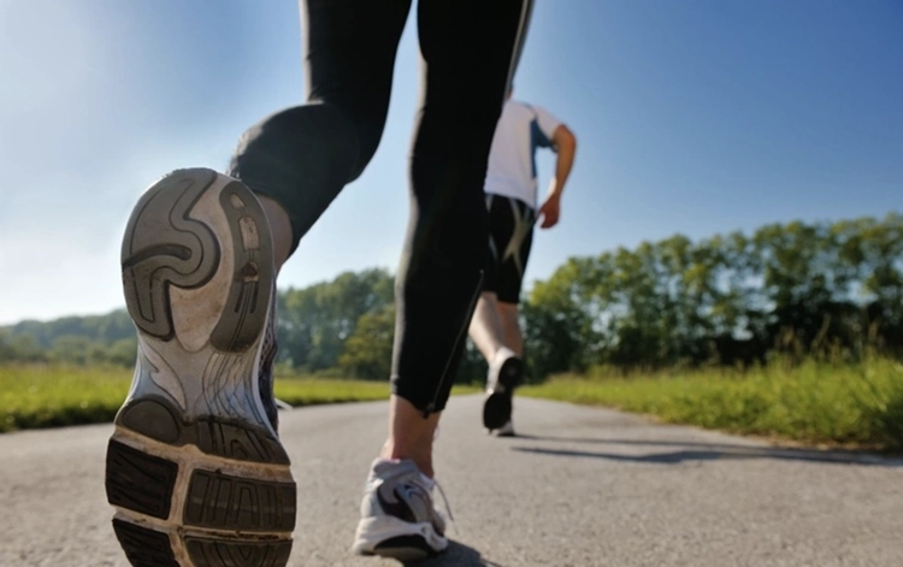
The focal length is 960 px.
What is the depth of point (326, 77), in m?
2.067
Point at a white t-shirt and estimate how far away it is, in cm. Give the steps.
Location: (518, 151)
Edges: (507, 195), (530, 105)
Size in the image = sqrt((530 - 507)^2 + (195 - 105)^2) = 93 px
Real size ≈ 42.6 cm
Distance = focal length * real size / size in the image = 960 * 42.6 / 93 = 439.7 cm
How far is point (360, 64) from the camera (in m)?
2.086
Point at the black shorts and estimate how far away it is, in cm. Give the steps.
Location: (508, 246)
Edges: (505, 301), (511, 198)
Size in the image = sqrt((511 - 505)^2 + (301 - 198)^2) = 103 px
Real size ≈ 46.2 cm
Distance = focal length * real size / size in the image = 960 * 46.2 / 103 = 430.6 cm
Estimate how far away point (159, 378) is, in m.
1.689
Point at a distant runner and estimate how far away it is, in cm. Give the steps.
Location: (513, 244)
Edges: (489, 430), (532, 105)
Size in the image = sqrt((532 - 489)^2 + (430 - 105)^2) = 328 px
Real size ≈ 146.4 cm
Distance = focal length * real size / size in the image = 960 * 146.4 / 328 = 428.5 cm
